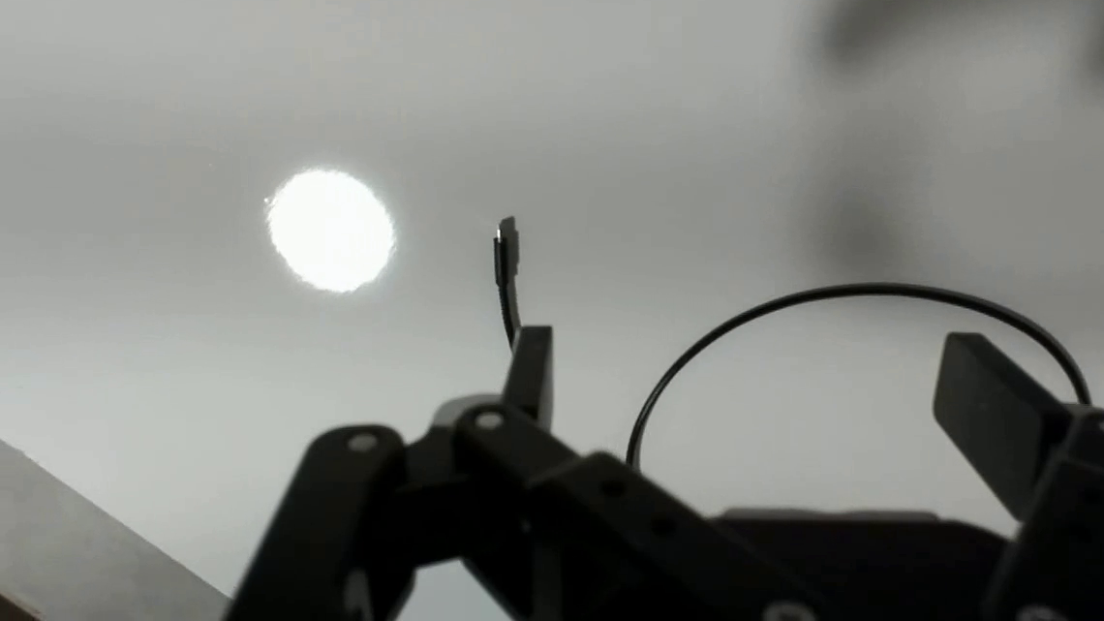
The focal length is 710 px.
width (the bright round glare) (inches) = 2.1
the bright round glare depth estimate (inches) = 11.8
